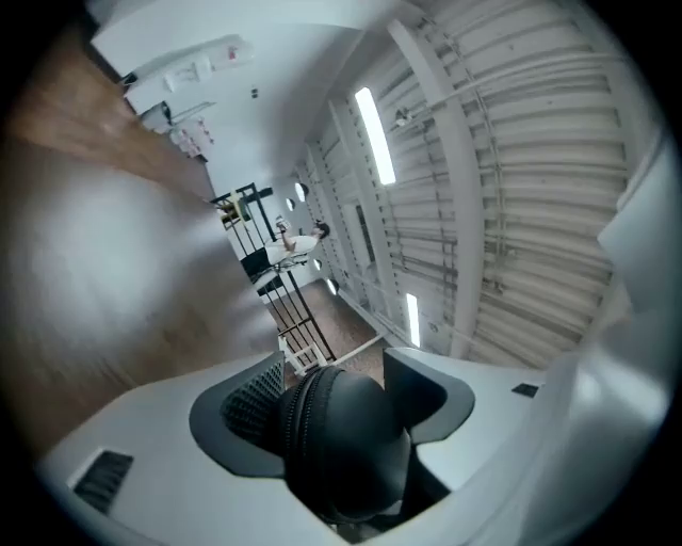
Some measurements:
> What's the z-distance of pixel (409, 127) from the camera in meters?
1.61 m
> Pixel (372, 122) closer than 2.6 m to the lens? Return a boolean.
True
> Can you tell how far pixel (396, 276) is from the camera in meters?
3.37 m
